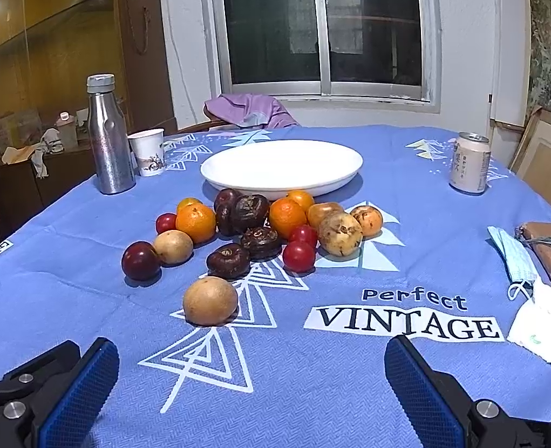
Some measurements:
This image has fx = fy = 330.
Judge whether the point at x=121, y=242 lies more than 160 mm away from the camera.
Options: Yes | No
Yes

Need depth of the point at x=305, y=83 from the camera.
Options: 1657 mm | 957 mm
1657 mm

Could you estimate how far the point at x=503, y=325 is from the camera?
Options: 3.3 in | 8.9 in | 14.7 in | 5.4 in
8.9 in

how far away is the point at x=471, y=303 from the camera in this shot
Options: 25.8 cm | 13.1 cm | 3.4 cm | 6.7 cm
25.8 cm

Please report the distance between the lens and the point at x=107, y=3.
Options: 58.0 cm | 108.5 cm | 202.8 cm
108.5 cm

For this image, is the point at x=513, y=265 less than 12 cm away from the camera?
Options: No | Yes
No

